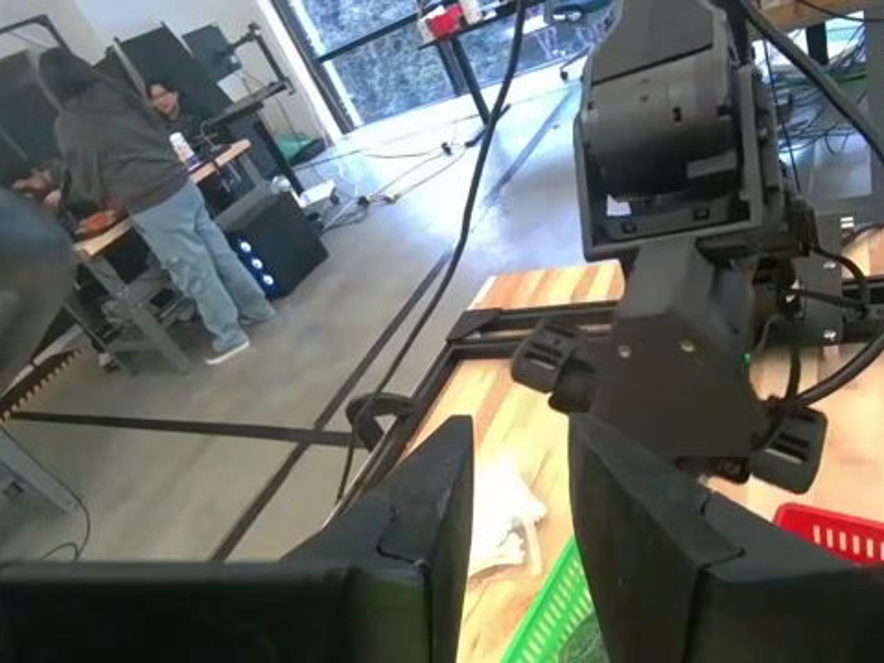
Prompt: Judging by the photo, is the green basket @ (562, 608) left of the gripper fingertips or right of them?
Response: right

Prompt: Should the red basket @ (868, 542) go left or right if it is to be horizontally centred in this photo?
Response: left

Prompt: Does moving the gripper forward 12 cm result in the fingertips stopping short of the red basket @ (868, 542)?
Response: Yes

